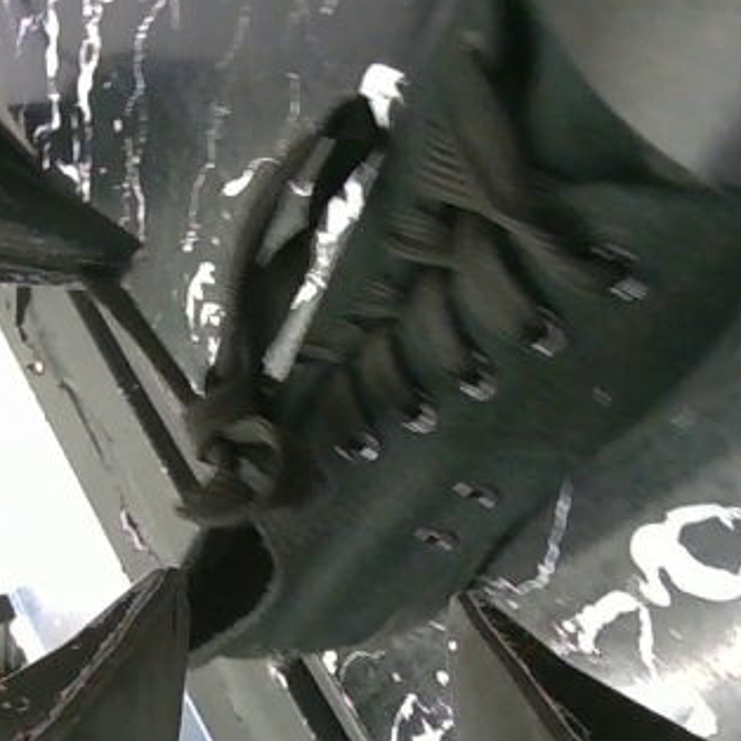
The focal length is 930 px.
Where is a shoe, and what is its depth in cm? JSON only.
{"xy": [569, 260], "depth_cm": 13.1}
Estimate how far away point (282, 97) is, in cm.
26.5
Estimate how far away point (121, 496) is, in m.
0.494
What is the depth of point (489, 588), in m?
0.258
